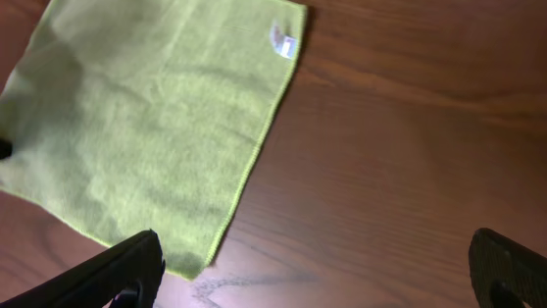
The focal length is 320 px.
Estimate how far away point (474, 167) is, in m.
0.292
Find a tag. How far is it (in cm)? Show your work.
Location: (284, 42)
Edge pixels: (269, 32), (295, 52)
Size in the image = sqrt((295 - 269)^2 + (52 - 32)^2) = 33 px
Physical size ≈ 3.6 cm
Distance from the camera = focal length * physical size / size in the image = 320 * 3.6 / 33 = 34.9 cm
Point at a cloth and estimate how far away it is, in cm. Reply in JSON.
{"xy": [149, 79], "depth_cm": 34.2}
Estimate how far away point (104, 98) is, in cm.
34.5
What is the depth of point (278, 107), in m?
0.321
